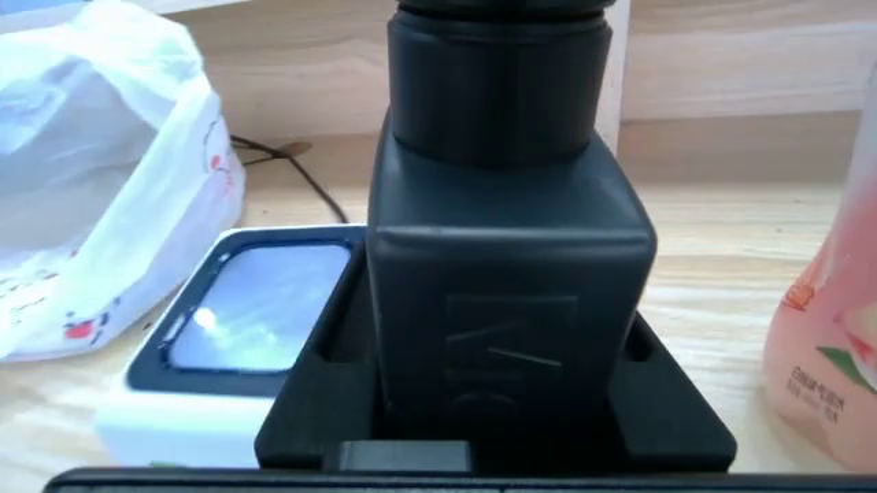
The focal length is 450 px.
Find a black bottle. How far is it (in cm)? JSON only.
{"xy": [513, 241], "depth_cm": 5.7}
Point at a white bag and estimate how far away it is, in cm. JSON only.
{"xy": [132, 86], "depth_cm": 33.0}
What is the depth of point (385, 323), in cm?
6.4
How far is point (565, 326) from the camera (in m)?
0.064
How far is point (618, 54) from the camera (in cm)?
33.3
